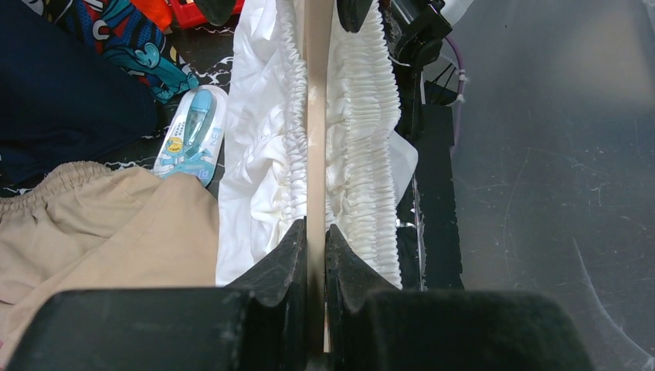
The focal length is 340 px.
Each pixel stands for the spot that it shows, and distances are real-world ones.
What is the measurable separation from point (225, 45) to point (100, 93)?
0.647 feet

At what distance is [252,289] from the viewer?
7.6cm

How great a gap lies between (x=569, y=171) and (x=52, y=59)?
660 millimetres

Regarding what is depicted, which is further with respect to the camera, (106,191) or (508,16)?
(508,16)

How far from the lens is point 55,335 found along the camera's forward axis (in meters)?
0.031

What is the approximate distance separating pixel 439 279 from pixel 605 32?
1.746 feet

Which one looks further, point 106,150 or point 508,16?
point 508,16

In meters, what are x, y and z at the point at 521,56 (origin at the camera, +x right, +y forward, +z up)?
(0.328, 0.540, 0.217)

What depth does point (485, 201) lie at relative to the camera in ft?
1.508

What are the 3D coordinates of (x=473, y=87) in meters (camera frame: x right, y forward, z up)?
(0.236, 0.515, 0.157)

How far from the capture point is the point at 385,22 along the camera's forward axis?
0.393 meters

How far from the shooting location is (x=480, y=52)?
0.536 metres

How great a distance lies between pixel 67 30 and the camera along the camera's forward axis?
34.0cm

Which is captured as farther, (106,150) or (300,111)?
(106,150)

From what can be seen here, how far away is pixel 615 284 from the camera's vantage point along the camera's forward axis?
43.8 cm

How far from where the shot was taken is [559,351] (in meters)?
0.030

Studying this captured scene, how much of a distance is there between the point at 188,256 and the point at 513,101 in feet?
1.683
